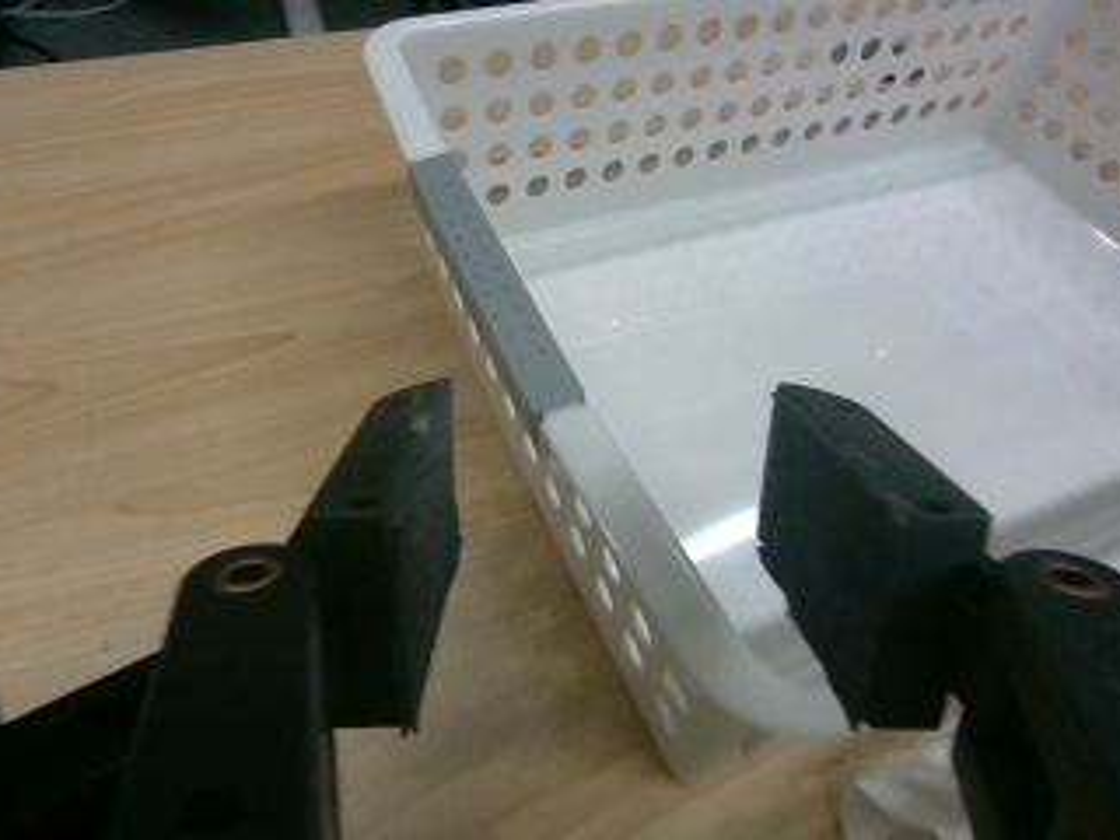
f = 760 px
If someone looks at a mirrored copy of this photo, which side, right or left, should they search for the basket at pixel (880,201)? left
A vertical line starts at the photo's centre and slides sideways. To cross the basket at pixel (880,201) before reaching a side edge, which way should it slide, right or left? right
